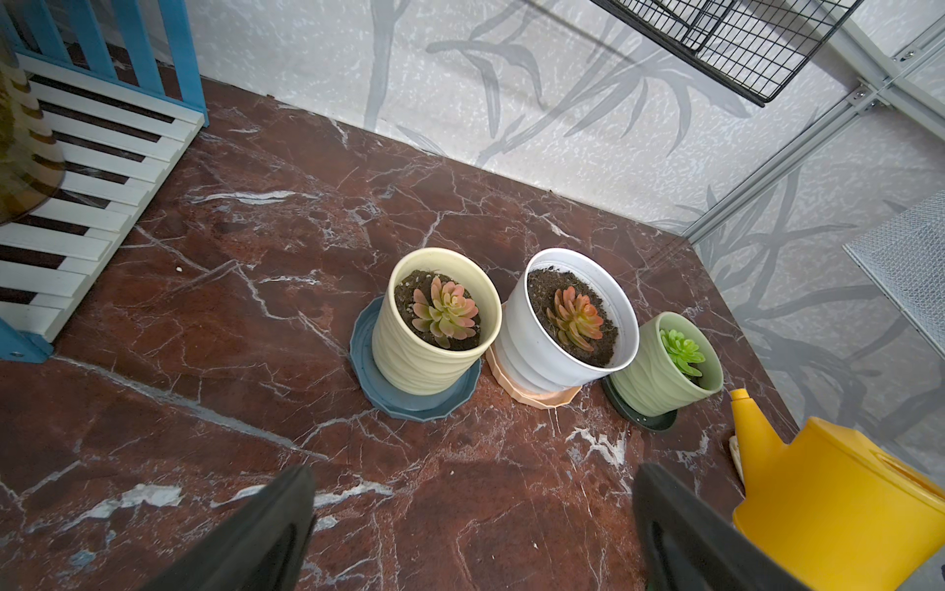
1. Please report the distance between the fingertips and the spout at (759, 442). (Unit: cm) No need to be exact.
approximately 38 centimeters
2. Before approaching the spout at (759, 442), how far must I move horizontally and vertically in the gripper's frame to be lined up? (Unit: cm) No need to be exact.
right by 29 centimeters, down by 18 centimeters
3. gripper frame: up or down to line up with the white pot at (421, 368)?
down
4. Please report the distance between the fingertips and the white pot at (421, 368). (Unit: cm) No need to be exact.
approximately 18 centimeters
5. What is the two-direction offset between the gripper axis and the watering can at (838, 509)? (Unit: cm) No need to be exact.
right by 29 centimeters, down by 17 centimeters
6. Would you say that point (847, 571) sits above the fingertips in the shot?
no
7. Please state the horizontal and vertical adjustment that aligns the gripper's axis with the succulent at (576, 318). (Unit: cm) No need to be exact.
right by 11 centimeters, down by 8 centimeters
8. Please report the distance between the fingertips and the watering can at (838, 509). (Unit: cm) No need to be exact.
approximately 35 centimeters
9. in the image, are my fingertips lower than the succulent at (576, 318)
yes
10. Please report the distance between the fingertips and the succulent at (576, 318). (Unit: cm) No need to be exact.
approximately 26 centimeters
